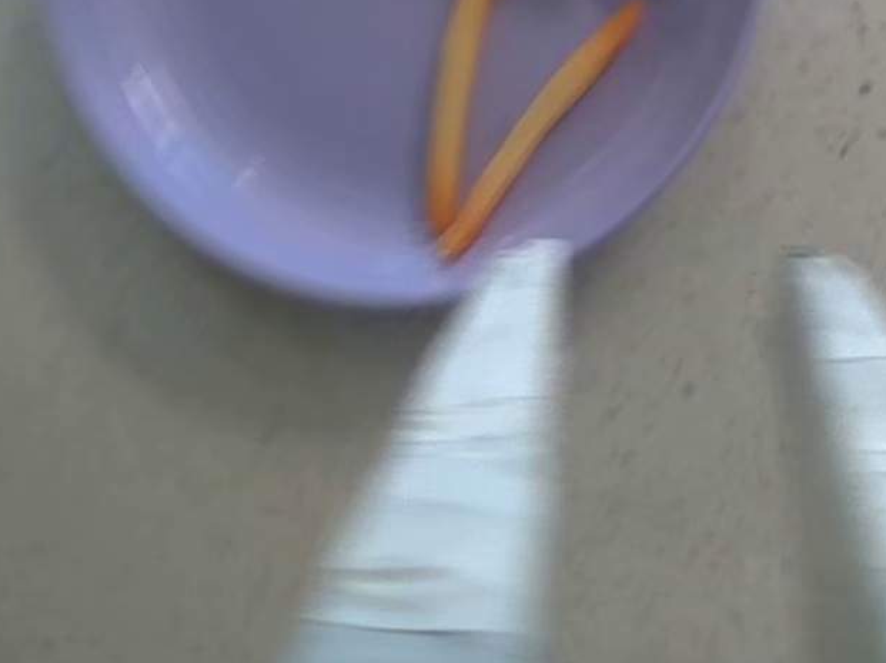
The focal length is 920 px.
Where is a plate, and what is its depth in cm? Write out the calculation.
Position in the image: (261, 66)
Edges: (57, 59), (744, 59)
Apparent size = 744 - 57 = 687 px
True size: about 18.5 cm
Distance from the camera = focal length * true size / apparent size = 920 * 18.5 / 687 = 24.8 cm
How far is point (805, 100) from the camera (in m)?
0.260
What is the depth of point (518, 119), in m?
0.259
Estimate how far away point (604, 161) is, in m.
0.251
